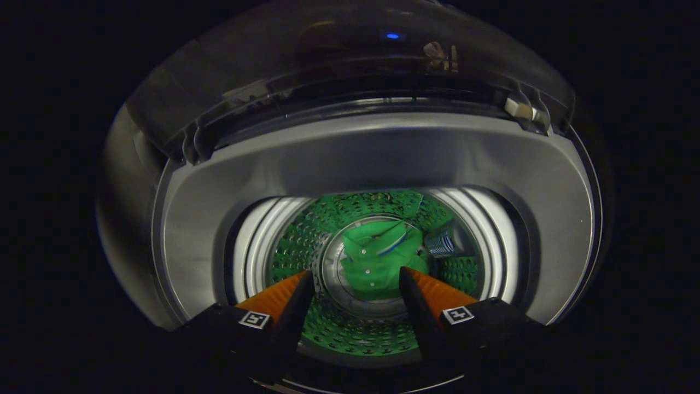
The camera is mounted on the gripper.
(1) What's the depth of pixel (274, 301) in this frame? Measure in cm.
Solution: I'd estimate 9.1 centimetres.
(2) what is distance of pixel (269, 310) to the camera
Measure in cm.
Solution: About 7.9 centimetres.
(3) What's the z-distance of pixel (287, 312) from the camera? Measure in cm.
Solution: Maybe 8.1 centimetres.
